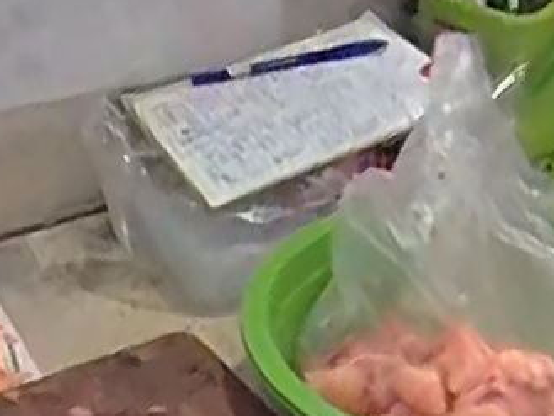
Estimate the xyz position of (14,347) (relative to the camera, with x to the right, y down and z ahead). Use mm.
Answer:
(-157, 83, 584)

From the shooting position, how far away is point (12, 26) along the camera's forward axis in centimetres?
66.7

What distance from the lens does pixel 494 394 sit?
1.357 ft

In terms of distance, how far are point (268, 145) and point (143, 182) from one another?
8.5 centimetres

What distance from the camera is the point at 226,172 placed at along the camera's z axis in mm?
624

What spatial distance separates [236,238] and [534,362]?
260mm

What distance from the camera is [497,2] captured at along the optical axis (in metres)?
0.754

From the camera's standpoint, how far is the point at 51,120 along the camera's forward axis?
67.4 cm

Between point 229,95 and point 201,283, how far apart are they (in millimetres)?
144

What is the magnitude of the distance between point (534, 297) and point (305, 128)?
0.244 metres

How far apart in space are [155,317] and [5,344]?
0.093 m

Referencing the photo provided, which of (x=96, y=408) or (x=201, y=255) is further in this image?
(x=201, y=255)

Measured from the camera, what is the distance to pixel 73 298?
2.094ft

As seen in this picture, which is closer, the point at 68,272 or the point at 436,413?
the point at 436,413

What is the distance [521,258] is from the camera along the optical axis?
0.439m

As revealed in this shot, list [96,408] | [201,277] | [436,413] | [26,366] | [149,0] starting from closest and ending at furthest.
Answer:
[436,413] < [96,408] < [26,366] < [201,277] < [149,0]

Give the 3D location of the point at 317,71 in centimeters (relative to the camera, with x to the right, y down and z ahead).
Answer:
(2.9, -9.8, 71.2)

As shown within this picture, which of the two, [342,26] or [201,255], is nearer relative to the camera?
[201,255]

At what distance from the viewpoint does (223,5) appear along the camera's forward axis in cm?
74.0

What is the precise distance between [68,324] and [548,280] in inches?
12.15

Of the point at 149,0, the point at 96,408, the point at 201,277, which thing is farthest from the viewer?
the point at 149,0

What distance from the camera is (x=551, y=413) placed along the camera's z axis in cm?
43.0

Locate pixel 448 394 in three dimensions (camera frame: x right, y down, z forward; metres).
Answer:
(0.074, 0.080, 0.421)
